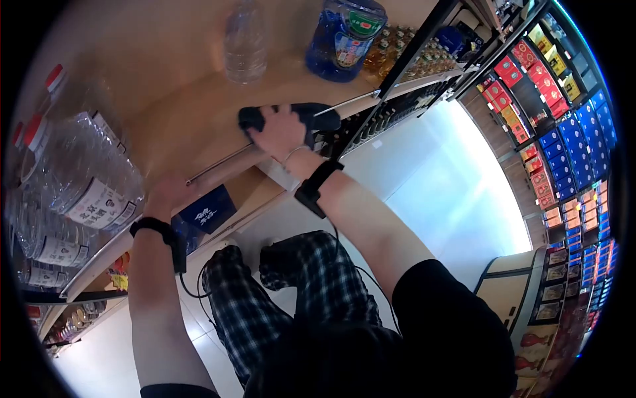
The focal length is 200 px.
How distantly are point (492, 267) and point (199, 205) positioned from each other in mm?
2379

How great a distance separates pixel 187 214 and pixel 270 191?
0.436m

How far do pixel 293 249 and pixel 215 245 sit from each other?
433mm

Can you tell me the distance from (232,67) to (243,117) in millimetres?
229

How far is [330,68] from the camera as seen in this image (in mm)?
524

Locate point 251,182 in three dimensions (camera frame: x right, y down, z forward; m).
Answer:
(-0.332, -0.047, 1.030)

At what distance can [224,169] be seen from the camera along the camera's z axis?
38.8 cm

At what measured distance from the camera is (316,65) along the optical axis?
525 mm

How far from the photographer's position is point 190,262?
2.409ft

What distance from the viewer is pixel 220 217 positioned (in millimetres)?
757

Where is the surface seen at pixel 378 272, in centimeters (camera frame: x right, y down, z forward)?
(9.0, 11.4, 26.2)

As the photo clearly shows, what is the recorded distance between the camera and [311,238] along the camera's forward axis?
605 millimetres

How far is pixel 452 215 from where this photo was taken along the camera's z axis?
4.660ft

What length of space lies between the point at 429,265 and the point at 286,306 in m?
0.832

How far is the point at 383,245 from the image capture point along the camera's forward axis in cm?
26.3

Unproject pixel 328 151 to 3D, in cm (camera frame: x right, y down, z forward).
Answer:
(6.9, -20.0, 100.6)

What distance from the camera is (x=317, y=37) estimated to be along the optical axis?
1.496 ft

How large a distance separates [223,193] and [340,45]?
23.24 inches
